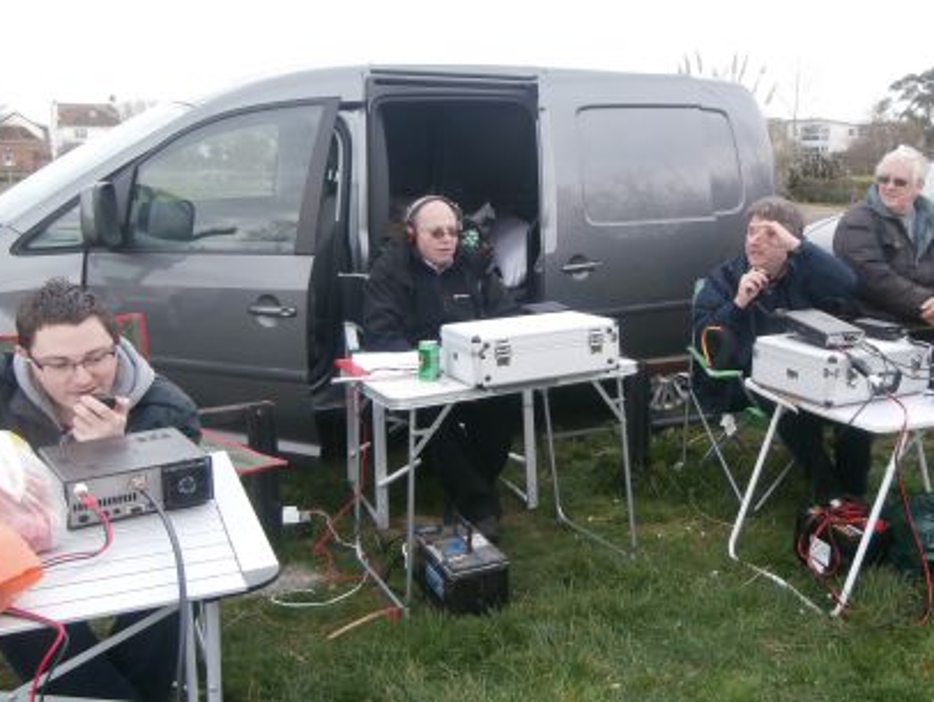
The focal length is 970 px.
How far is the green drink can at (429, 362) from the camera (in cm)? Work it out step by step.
Endpoints: (428, 339), (429, 380)
Physical size ≈ 13.8 cm
Apparent size = √((429 − 428)² + (380 − 339)²) = 41 px
Depth = focal length × physical size / apparent size = 970 × 13.8 / 41 = 326.5 cm
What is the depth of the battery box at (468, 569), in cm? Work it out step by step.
Endpoints: (415, 569), (510, 569)
Physical size ≈ 30.4 cm
Apparent size = 510 − 415 = 95 px
Depth = focal length × physical size / apparent size = 970 × 30.4 / 95 = 310.4 cm
